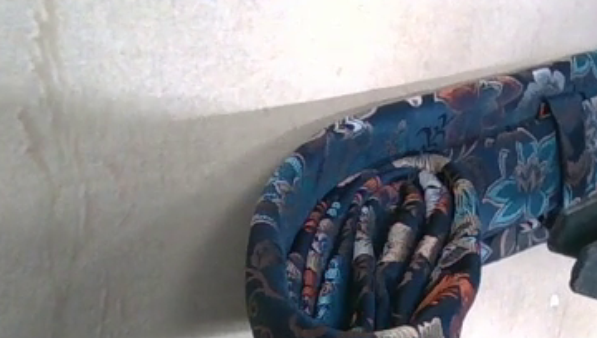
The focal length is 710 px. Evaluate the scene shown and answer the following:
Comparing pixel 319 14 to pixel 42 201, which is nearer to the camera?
pixel 42 201

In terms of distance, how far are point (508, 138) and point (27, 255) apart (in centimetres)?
13.9

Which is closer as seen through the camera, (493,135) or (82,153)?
(82,153)

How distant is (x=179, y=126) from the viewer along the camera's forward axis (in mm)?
165

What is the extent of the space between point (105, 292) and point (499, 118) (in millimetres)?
125

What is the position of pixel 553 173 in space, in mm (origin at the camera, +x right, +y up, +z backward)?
(85, -1, -229)

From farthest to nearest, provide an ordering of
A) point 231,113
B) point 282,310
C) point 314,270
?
point 231,113 > point 314,270 > point 282,310

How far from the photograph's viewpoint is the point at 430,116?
194 mm

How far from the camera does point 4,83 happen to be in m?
0.14

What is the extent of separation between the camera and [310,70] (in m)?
0.18

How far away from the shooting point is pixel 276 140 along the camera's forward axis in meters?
0.18

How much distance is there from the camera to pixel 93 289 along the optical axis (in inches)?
6.29

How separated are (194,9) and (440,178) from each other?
0.07 metres

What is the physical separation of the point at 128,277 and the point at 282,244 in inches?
1.63

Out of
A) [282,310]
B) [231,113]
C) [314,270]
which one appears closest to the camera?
[282,310]

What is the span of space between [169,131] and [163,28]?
0.072 feet

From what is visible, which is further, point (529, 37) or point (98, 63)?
point (529, 37)

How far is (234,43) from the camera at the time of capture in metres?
0.17

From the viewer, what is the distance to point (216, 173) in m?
0.17

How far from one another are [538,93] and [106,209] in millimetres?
141

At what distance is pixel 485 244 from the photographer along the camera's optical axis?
0.715 ft

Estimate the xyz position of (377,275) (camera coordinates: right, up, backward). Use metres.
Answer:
(0.016, -0.021, -0.141)

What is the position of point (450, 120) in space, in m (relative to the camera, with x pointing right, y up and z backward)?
(0.043, 0.014, -0.200)
